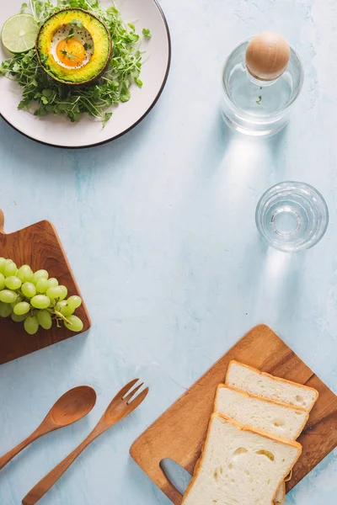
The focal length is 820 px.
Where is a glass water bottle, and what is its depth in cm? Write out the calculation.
Location: (260, 84)
Endpoints: (247, 133), (275, 33)
Apparent size = √((275 - 247)² + (133 - 33)²) = 104 px
Physical size ≈ 12.0 cm
Distance = focal length × physical size / apparent size = 820 × 12.0 / 104 = 94.6 cm
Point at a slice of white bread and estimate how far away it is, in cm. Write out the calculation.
Location: (260, 412)
Endpoints: (216, 397), (303, 427)
Apparent size = √((303 - 216)² + (427 - 397)²) = 92 px
Physical size ≈ 10.8 cm
Distance = focal length × physical size / apparent size = 820 × 10.8 / 92 = 96.3 cm
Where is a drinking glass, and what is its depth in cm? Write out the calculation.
Location: (291, 216)
Endpoints: (255, 216), (328, 216)
Apparent size = 328 - 255 = 73 px
Physical size ≈ 8.6 cm
Distance = focal length × physical size / apparent size = 820 × 8.6 / 73 = 96.6 cm
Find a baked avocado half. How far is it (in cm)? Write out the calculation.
Location: (73, 46)
Endpoints: (52, 15), (96, 78)
Apparent size = √((96 - 52)² + (78 - 15)²) = 77 px
Physical size ≈ 8.7 cm
Distance = focal length × physical size / apparent size = 820 × 8.7 / 77 = 92.6 cm
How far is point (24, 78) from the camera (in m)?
0.95
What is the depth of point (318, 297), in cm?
97.2
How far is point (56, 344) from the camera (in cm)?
98.7
